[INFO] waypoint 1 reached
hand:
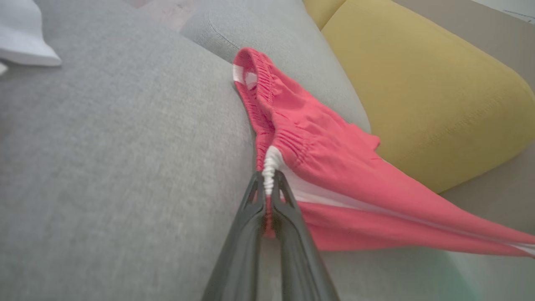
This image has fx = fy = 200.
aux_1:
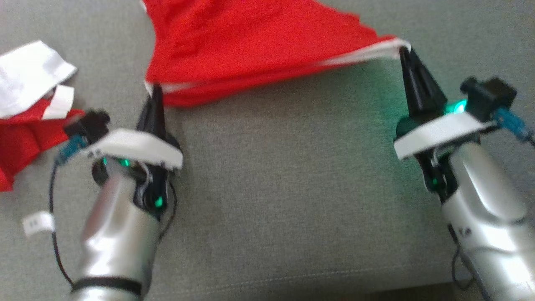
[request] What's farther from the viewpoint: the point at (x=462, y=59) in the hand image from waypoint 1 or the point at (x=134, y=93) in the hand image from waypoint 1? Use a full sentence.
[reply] Of the point at (x=462, y=59) in the hand image from waypoint 1 and the point at (x=134, y=93) in the hand image from waypoint 1, the more distant from the viewpoint is the point at (x=462, y=59) in the hand image from waypoint 1.
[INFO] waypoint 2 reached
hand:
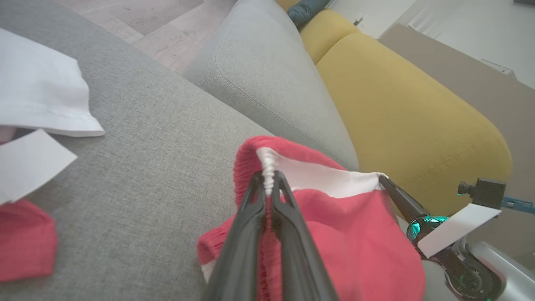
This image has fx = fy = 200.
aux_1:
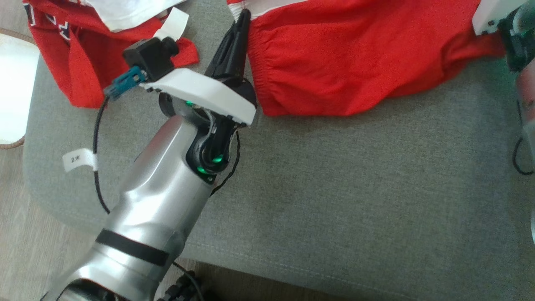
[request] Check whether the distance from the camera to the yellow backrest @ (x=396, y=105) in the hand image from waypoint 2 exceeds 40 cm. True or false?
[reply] True.
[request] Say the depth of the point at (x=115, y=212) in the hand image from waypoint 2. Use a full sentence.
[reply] Seen from the camera, the point at (x=115, y=212) in the hand image from waypoint 2 lies at a depth of 11.9 cm.
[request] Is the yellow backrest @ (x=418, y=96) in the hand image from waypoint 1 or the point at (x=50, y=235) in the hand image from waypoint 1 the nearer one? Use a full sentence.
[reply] Of the yellow backrest @ (x=418, y=96) in the hand image from waypoint 1 and the point at (x=50, y=235) in the hand image from waypoint 1, the shallower in depth is the point at (x=50, y=235) in the hand image from waypoint 1.
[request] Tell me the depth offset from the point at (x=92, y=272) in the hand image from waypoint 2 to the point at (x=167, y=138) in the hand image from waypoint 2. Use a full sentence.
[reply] The distance from the camera to the point at (x=167, y=138) in the hand image from waypoint 2 exceeds that to the point at (x=92, y=272) in the hand image from waypoint 2 by 8.0 cm.
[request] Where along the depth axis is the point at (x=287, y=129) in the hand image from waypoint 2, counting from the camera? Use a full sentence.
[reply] The image puts the point at (x=287, y=129) in the hand image from waypoint 2 at a depth of 49.1 cm.
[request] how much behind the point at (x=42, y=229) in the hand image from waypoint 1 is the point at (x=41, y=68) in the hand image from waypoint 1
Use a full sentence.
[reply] The depth of the point at (x=41, y=68) in the hand image from waypoint 1 minus the depth of the point at (x=42, y=229) in the hand image from waypoint 1 comes out to 3.3 cm.
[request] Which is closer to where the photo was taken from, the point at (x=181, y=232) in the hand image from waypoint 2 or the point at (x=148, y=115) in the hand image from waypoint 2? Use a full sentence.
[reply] Between the point at (x=181, y=232) in the hand image from waypoint 2 and the point at (x=148, y=115) in the hand image from waypoint 2, the one that comes first in depth is the point at (x=181, y=232) in the hand image from waypoint 2.
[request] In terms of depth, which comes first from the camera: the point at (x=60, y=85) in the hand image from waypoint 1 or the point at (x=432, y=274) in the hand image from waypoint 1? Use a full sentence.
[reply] Comparing the point at (x=60, y=85) in the hand image from waypoint 1 and the point at (x=432, y=274) in the hand image from waypoint 1, the smaller distance from the camera belongs to the point at (x=60, y=85) in the hand image from waypoint 1.
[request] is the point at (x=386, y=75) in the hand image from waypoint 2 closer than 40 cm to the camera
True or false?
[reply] False.
